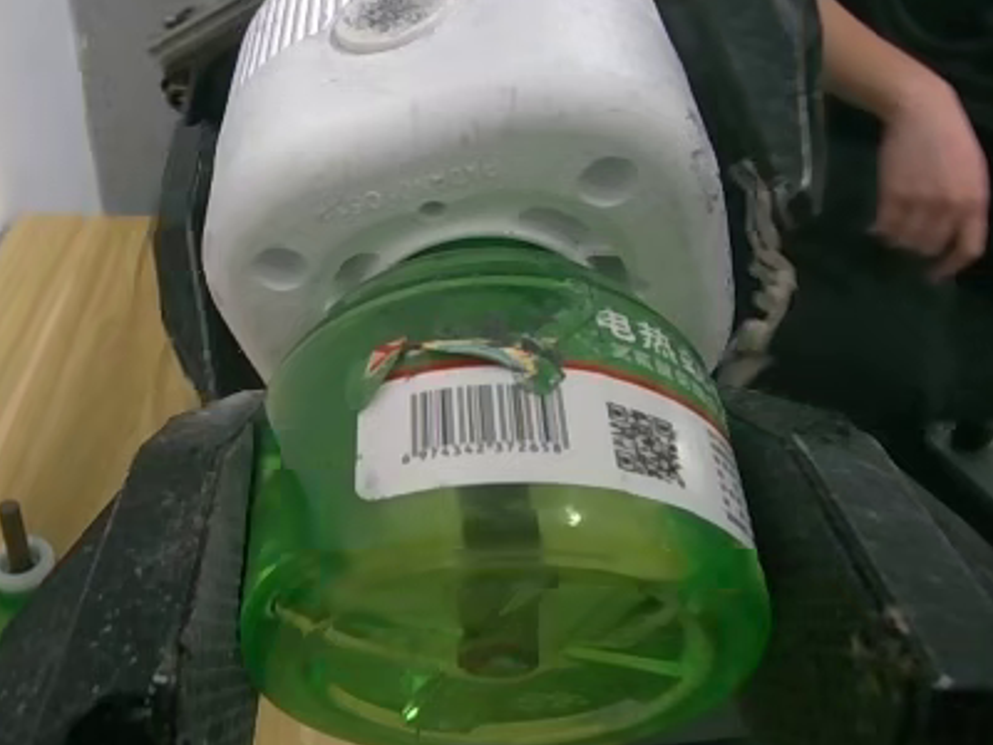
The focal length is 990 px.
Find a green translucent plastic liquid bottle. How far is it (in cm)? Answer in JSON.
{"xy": [507, 562], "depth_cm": 6.3}
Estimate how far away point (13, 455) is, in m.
0.431
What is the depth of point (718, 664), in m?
0.075
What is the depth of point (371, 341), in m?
0.077
